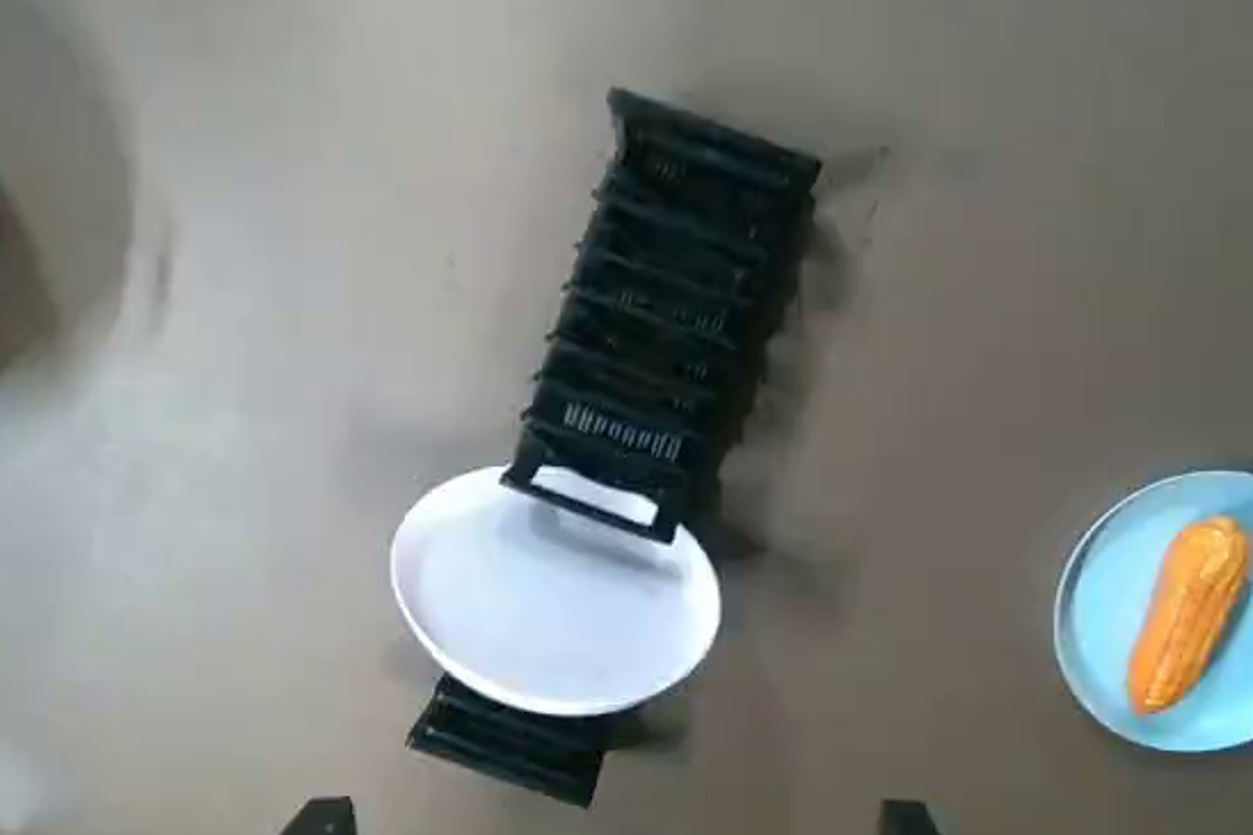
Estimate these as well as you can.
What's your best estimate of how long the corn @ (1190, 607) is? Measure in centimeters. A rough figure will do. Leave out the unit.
13
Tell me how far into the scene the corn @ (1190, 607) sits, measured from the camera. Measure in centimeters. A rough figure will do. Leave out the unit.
54
